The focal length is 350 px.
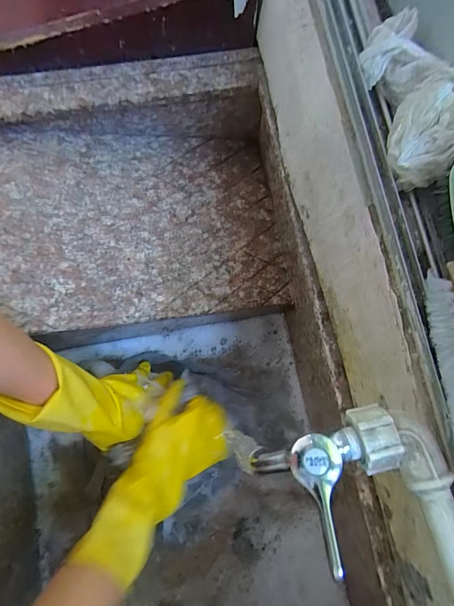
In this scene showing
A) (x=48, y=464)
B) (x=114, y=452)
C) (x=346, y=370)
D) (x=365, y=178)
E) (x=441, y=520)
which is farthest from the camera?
(x=48, y=464)

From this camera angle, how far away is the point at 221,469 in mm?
516

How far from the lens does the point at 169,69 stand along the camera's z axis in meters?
0.468

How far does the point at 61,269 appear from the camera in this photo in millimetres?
461

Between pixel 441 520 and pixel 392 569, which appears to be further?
pixel 392 569

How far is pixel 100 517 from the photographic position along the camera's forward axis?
37.5 centimetres

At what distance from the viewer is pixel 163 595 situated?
0.504m

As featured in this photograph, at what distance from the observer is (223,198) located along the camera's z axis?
55.4 centimetres

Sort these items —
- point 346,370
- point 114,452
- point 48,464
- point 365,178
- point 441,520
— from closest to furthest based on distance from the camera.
1. point 441,520
2. point 365,178
3. point 346,370
4. point 114,452
5. point 48,464

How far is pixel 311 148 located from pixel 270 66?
0.500 feet

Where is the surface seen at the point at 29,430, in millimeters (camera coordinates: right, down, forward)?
(-315, 204, 553)

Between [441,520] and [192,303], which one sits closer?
[441,520]

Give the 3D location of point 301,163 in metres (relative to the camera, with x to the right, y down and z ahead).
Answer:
(0.080, -0.149, 0.389)

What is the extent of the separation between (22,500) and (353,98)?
2.100ft

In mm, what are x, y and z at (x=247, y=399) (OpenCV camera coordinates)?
(35, 159, 567)

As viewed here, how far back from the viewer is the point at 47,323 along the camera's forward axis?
0.436 metres

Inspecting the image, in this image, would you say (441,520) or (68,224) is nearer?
(441,520)

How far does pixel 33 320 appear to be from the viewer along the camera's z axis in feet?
1.419

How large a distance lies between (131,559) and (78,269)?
13.64 inches

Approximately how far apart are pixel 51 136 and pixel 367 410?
0.535 m

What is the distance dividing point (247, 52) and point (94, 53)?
189 millimetres

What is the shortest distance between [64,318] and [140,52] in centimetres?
34.4

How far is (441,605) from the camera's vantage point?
260mm
